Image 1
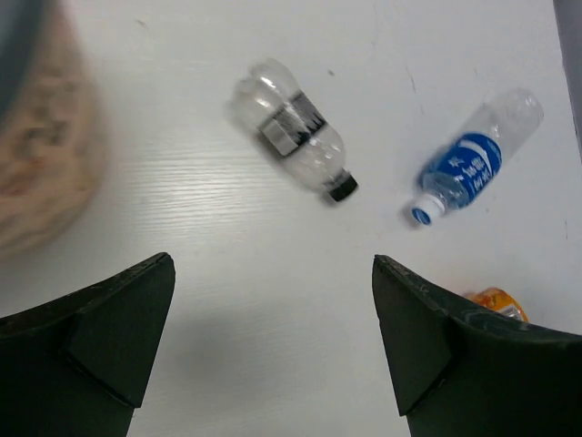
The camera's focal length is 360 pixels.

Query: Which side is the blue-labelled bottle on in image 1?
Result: right
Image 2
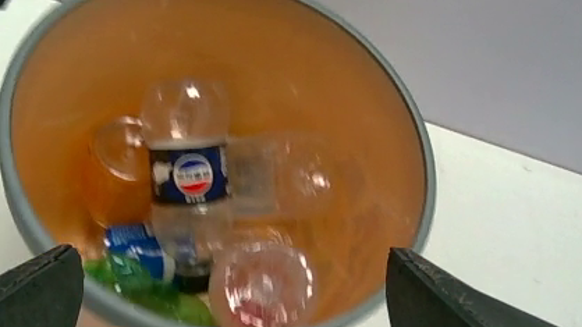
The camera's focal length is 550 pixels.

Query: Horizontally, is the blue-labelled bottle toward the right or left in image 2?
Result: left
